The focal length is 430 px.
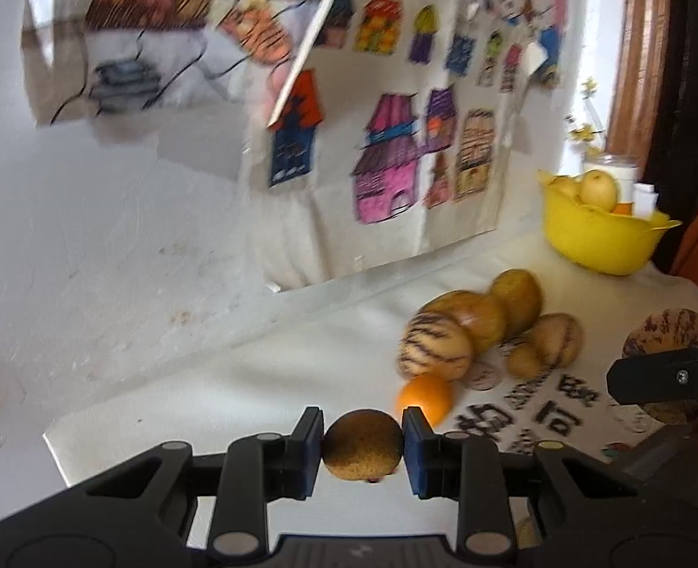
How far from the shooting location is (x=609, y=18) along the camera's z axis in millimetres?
509

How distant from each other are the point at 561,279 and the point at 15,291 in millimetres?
543

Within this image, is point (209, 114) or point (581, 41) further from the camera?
point (581, 41)

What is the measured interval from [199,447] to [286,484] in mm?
149

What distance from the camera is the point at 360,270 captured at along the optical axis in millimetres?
361

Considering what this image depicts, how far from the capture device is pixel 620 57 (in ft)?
1.708

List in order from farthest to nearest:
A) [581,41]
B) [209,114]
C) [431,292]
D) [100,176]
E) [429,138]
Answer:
[581,41] → [431,292] → [429,138] → [209,114] → [100,176]

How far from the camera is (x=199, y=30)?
8.11 inches

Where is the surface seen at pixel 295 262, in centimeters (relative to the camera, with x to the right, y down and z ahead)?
(-3.8, -1.5, 30.4)

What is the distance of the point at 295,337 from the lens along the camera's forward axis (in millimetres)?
333

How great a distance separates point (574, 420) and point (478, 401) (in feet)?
0.254

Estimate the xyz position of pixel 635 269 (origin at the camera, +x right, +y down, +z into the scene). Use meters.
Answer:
(0.400, -0.027, 0.509)

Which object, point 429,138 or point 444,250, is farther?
point 444,250

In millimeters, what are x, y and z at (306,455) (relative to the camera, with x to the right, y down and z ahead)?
(-12, 45, 106)

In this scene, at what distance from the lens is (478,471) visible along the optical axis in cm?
8.0

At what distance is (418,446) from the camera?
10.7cm

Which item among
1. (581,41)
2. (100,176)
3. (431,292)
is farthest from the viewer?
(581,41)

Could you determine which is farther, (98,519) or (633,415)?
(633,415)

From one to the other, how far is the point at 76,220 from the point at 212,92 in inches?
4.24

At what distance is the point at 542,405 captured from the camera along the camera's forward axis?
0.946 ft

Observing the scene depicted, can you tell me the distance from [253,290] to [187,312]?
55mm

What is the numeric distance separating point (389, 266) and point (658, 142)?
2.269ft

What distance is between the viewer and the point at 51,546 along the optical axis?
0.152 ft
